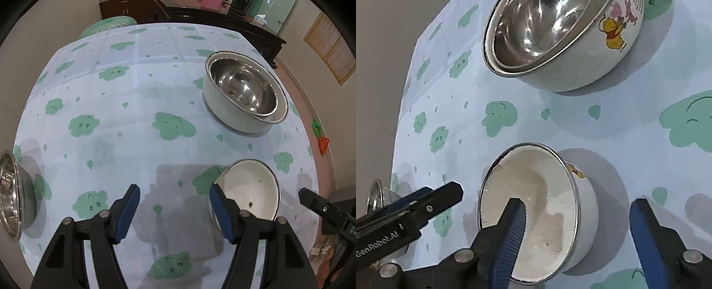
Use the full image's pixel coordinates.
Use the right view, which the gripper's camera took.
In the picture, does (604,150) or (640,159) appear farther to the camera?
(604,150)

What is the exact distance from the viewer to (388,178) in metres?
0.809

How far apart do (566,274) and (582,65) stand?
0.542ft

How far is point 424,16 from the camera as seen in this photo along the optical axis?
3.787 ft

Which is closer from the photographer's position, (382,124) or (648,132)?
(648,132)

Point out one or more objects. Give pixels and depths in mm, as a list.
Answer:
- small white enamel bowl [539, 209]: 231 mm
- large white enamel bowl [611, 54]: 183 mm
- steel bowl [547, 15]: 239 mm

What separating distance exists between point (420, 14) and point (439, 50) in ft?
2.758

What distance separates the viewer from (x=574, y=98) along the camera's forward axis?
0.236 m

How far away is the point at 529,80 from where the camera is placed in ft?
0.675

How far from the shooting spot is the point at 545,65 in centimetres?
17.7

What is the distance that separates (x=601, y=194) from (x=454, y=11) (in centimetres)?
55.8

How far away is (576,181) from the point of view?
16.8cm

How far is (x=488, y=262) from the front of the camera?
81mm

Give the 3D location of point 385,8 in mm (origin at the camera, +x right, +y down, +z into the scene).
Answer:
(-723, -610, 977)

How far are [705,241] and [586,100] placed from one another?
0.490 feet

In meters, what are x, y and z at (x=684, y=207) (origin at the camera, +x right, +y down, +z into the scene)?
(0.095, 0.042, 0.148)

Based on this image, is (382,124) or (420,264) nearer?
(420,264)

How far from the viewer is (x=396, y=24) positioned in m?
1.010
